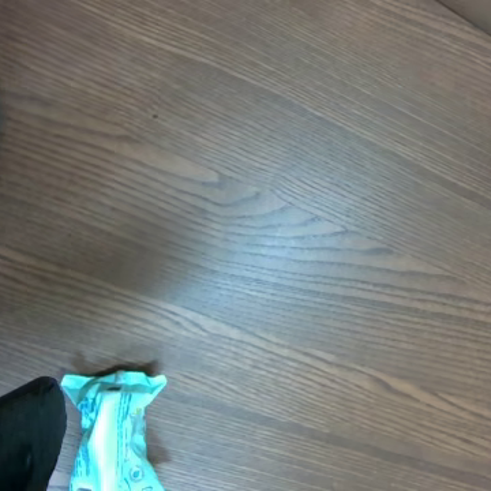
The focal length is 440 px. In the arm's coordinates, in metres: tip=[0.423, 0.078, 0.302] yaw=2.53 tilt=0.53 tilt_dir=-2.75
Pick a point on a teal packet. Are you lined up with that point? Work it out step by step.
Teal packet: pixel (120, 431)
Going straight down, the gripper lands at: (185, 278)
Error right in the image ≈ -0.051 m
Error up in the image ≈ -0.113 m
Image right, in the arm's axes = (cos(yaw), sin(yaw)) = (cos(2.53), sin(2.53)) = (-0.819, 0.574)
Image up, in the arm's axes = (-sin(yaw), cos(yaw)) = (-0.574, -0.819)
Move = error right × image right + error up × image up = -0.051 × (-0.819, 0.574) + (-0.113) × (-0.574, -0.819) = (0.107, 0.063) m
Goal = tip + move = (0.423, 0.078) + (0.107, 0.063) = (0.530, 0.141) m
Distance to move = √(0.107² + 0.063²) = 0.124 m
Lined up (within 0.02 m)? 0.124 ≥ 0.02, so no
